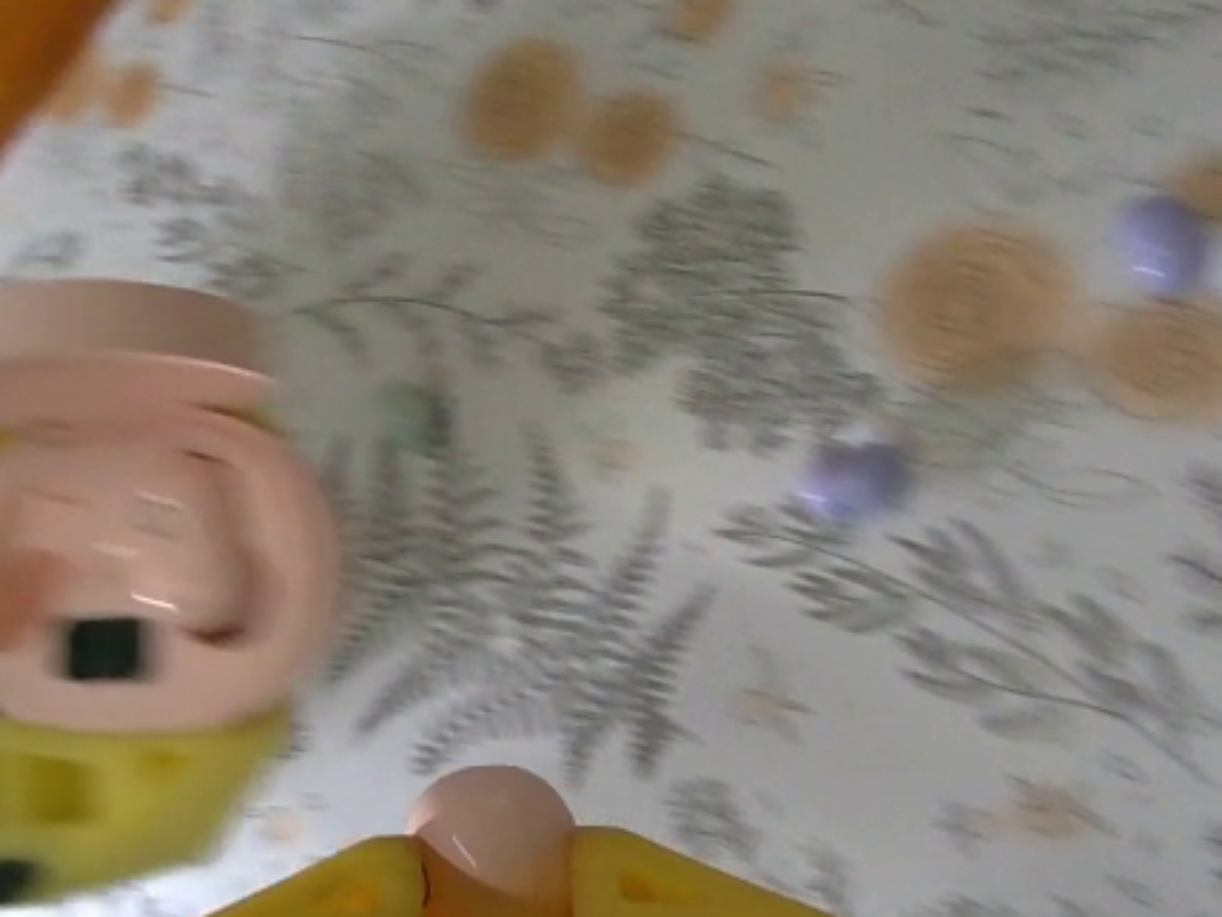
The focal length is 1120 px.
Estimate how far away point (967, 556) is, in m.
0.24
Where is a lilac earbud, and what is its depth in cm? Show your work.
Pixel: (1166, 240)
Edges: (1148, 198), (1189, 293)
Span in pixels = √((1189 − 1148)² + (293 − 198)²) = 103 px
True span ≈ 2.2 cm
Distance from the camera = focal length × true span ÷ span in pixels = 1120 × 2.2 ÷ 103 = 23.9 cm
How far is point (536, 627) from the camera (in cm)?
29.3
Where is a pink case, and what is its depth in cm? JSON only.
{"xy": [141, 505], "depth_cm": 13.8}
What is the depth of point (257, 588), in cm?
13.5
